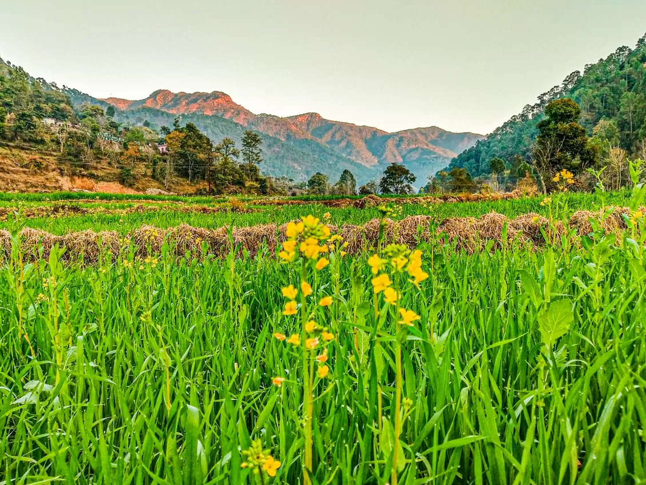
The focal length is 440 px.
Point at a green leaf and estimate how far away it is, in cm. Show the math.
Pixel: (556, 320)
Edge pixels: (544, 342), (566, 299)
Apparent size = sqrt((566 - 544)**2 + (342 - 299)**2) = 48 px
Actual size ~ 11.7 cm
Distance = focal length * actual size / apparent size = 440 * 11.7 / 48 = 107.2 cm
